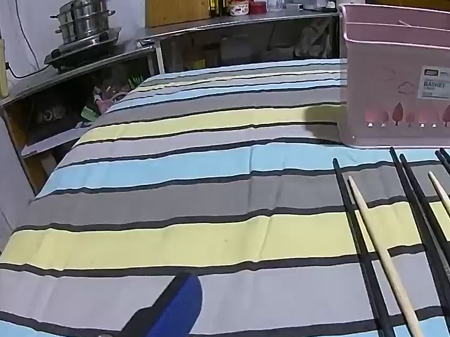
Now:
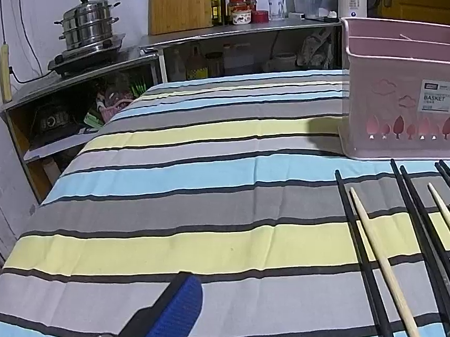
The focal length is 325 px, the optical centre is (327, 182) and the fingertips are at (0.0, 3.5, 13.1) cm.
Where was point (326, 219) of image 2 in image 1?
[324, 209]
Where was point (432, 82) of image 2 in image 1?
[432, 68]
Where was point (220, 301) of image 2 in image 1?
[212, 294]
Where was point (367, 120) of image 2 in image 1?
[365, 108]
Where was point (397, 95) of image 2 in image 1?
[396, 82]
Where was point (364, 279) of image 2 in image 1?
[363, 271]
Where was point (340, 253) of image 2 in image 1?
[338, 244]
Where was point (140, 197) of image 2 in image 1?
[133, 188]
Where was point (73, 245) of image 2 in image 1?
[66, 239]
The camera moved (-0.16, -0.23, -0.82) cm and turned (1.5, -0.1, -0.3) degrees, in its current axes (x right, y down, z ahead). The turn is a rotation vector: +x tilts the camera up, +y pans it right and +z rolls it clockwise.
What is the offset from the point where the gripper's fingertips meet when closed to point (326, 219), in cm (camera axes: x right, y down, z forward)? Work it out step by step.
Same point in image 1: (324, 209)
Lens distortion: small
Without the rotation = (324, 209) rotated by (-1.5, 0.1, 0.3) degrees = (324, 218)
Parallax in x = 324 - 326 = -2 px, too small to triangulate
Depth by eye ≈ 25.6 cm
Right of the camera = (x - centre x) * depth / focal length = (326 - 327) * 25.6 / 325 = -0.1 cm
Down from the camera = (y - centre y) * depth / focal length = (219 - 182) * 25.6 / 325 = 2.9 cm
From the fingertips = (right, down, depth) - fingertips = (-0.1, 2.9, 25.6) - (0.0, 3.5, 13.1) = (-0.1, -0.6, 12.5) cm
Is that point where the fingertips would close? no
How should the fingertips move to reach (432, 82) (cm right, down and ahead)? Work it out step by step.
Same point in image 1: (432, 68)
Lens distortion: too large to triangulate
Depth by eye ≈ 29.5 cm
Right of the camera ≈ 10.4 cm
Down from the camera ≈ -9.9 cm
From the fingertips = (right, down, depth) - fingertips = (10.4, -9.9, 29.5) - (0.0, 3.5, 13.1) = (10.4, -13.4, 16.4) cm
Is that point where the fingertips would close? no
